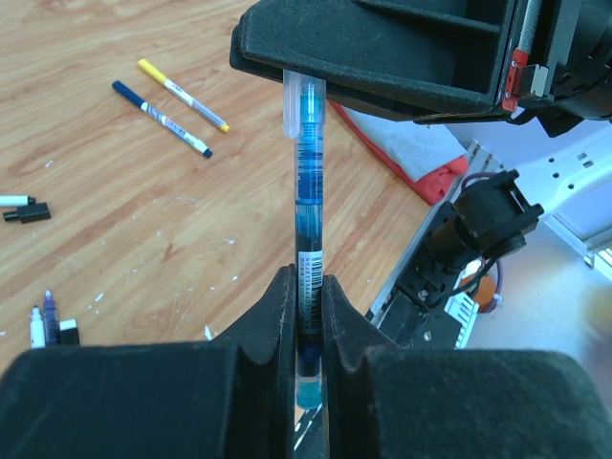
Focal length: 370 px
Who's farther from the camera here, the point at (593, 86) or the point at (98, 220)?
the point at (98, 220)
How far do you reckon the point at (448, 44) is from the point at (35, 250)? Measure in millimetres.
roughly 364 millimetres
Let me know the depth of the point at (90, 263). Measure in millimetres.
roughly 341 millimetres
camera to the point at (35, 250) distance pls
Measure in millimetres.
roughly 328 millimetres
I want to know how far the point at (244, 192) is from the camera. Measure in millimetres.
roughly 449 millimetres
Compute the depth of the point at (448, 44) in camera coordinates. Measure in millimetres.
roughly 123 millimetres
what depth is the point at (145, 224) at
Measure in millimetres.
roughly 380 millimetres
